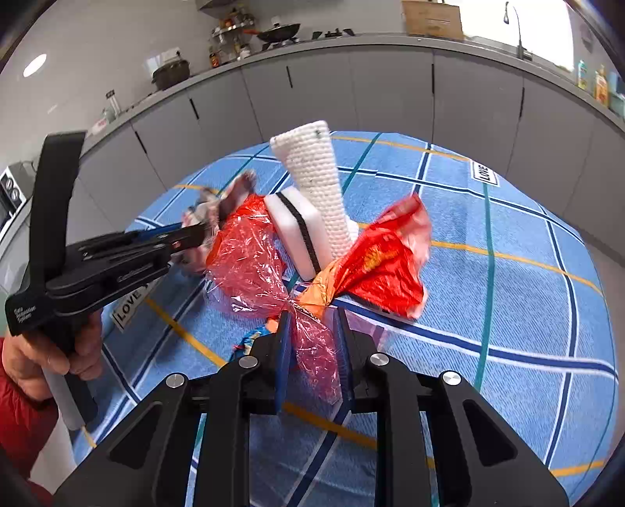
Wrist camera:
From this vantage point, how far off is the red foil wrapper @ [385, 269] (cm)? around 14.9 cm
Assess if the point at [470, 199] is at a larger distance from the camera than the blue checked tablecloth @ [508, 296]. yes
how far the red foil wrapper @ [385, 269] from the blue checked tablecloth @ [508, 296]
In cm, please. around 10.4 cm
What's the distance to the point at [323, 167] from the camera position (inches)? around 5.9 in
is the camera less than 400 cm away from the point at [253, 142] yes
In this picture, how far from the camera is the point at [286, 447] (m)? around 0.110 m
